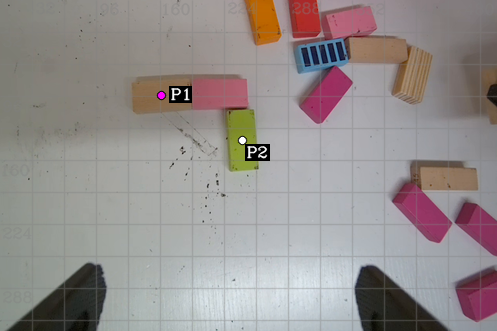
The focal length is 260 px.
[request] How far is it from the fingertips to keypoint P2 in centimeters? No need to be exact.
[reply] 18 centimeters
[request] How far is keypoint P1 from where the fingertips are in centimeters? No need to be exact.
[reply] 20 centimeters
